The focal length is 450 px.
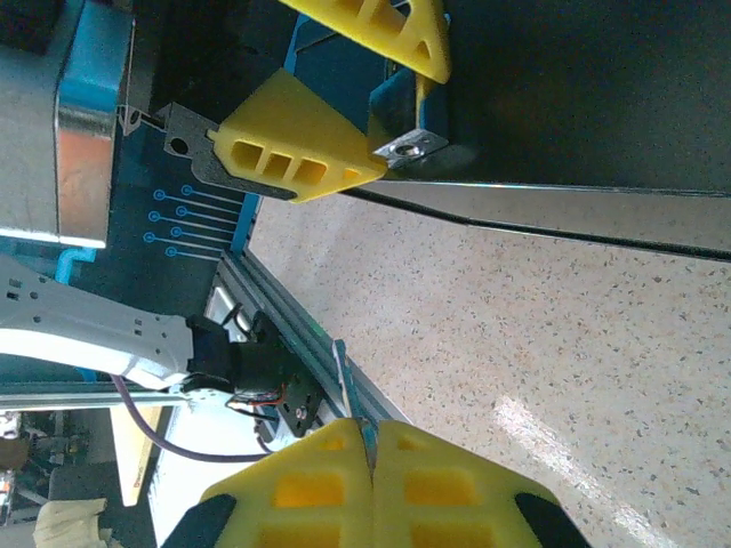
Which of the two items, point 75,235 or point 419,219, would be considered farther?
point 419,219

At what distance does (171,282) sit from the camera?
2.582ft

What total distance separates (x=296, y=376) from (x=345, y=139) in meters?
0.401

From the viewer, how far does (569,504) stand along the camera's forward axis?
0.272 meters

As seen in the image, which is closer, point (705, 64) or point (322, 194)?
point (705, 64)

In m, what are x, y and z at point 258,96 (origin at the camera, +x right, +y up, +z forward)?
(-0.039, 0.066, 0.162)

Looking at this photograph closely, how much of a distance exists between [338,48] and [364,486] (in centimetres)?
20.4

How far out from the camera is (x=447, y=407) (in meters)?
0.357

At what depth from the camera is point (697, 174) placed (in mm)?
94

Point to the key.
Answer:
(351, 389)

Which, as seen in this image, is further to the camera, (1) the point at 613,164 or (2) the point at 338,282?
(2) the point at 338,282

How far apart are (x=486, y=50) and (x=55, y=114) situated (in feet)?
0.394

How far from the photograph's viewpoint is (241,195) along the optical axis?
79.1 cm

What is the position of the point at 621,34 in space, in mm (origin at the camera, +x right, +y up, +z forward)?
(63, 60, 109)

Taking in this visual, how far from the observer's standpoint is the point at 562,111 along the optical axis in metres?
0.120

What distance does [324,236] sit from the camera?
1.766 ft

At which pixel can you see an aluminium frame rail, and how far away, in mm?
[298,331], 559 mm

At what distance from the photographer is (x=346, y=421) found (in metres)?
0.088

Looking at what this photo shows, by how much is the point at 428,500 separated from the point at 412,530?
16 millimetres
